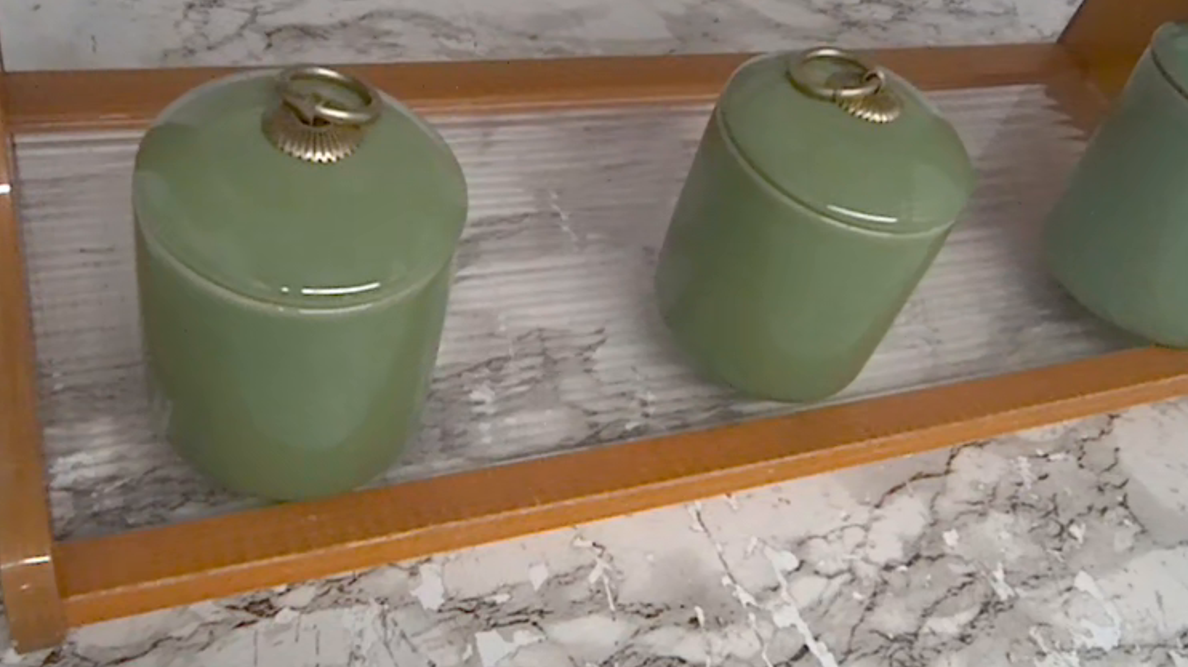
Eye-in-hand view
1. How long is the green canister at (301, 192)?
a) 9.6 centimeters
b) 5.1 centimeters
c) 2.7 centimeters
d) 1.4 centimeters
a) 9.6 centimeters
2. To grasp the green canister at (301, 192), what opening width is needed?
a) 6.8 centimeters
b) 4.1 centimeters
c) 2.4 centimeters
a) 6.8 centimeters
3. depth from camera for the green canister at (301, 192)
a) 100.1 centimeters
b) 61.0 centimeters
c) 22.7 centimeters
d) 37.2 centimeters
c) 22.7 centimeters
